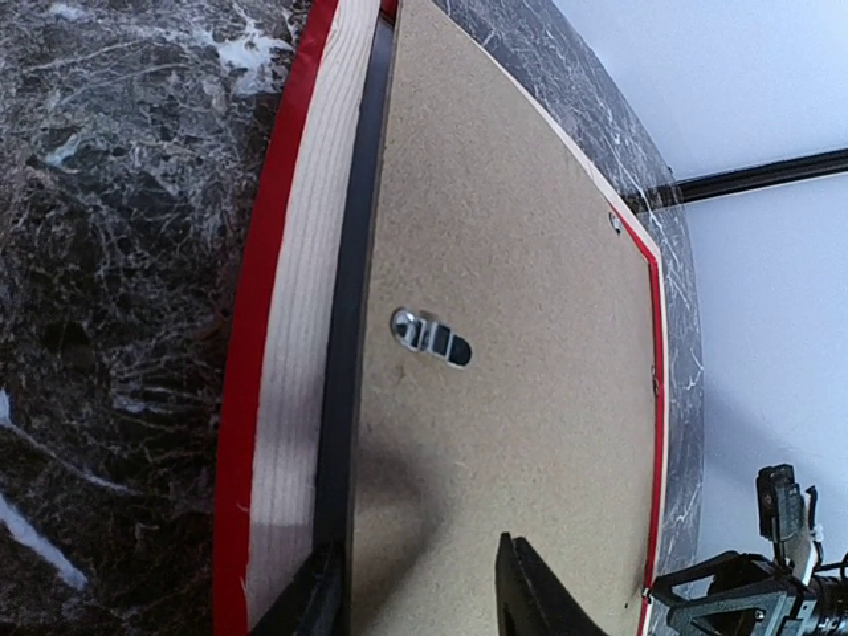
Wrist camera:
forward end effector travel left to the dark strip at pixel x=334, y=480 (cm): 1.7
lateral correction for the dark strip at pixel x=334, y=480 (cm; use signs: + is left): 2.1
